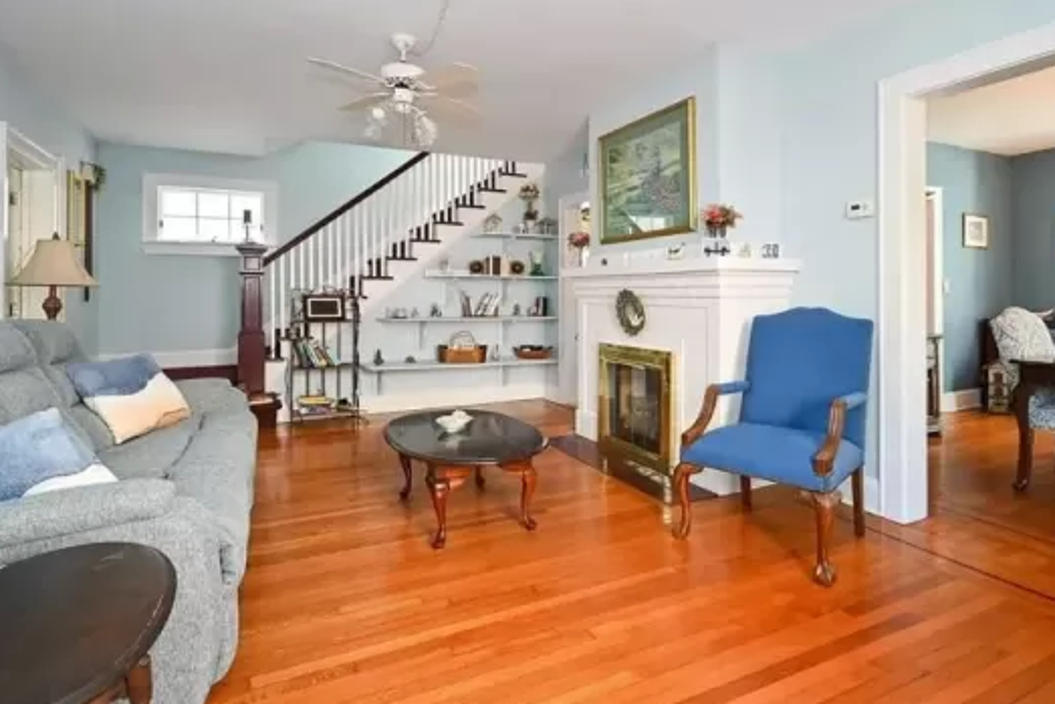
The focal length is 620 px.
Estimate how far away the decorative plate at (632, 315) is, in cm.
372.7
